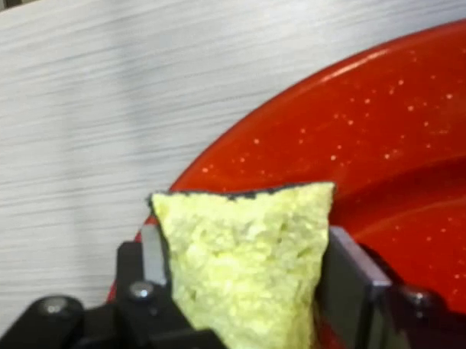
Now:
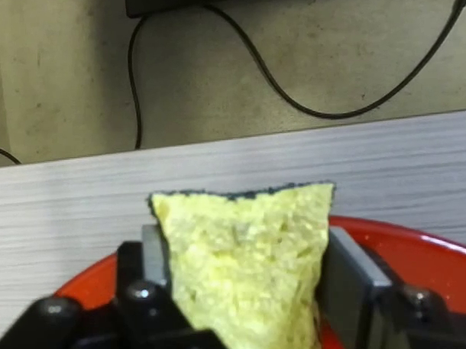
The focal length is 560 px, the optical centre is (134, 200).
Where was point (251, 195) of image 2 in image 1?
moved
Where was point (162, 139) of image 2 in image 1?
hidden
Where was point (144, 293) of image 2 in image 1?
on the gripper
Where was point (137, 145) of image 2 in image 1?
hidden
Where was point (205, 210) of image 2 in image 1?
moved
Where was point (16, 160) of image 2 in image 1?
hidden
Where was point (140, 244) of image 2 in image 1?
on the gripper
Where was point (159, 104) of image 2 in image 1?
hidden
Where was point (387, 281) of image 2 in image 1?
on the gripper
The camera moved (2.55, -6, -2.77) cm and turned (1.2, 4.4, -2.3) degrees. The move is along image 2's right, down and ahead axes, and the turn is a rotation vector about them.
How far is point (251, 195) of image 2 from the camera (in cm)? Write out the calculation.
Same point in image 1: it moved, so can't triangulate
Estimated depth ~ 15.7 cm
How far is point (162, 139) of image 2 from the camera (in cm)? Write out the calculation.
Same point in image 1: hidden, so can't triangulate
Estimated depth ~ 115.2 cm
